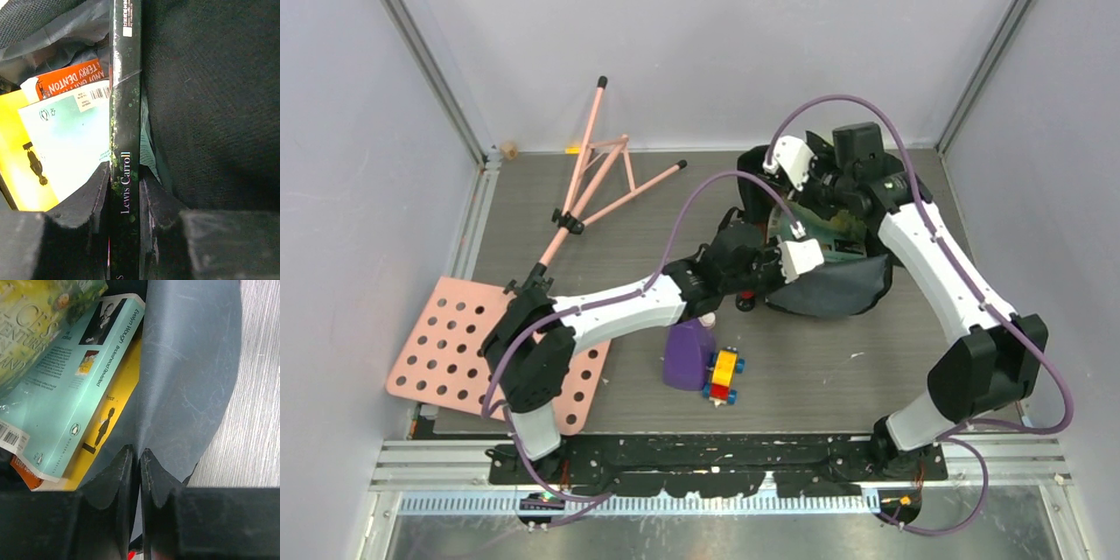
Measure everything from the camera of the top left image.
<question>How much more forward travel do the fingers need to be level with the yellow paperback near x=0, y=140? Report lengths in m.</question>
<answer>0.082m.</answer>
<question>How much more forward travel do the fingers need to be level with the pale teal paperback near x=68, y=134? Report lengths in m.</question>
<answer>0.084m.</answer>
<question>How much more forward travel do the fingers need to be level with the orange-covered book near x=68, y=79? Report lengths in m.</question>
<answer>0.142m.</answer>
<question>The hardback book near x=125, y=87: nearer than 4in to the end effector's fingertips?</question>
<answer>Yes.</answer>
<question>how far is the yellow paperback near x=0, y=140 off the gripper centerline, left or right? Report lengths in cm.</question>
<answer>Left: 12.9cm.</answer>
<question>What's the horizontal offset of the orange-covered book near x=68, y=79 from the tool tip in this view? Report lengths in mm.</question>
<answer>Left: 64mm.</answer>
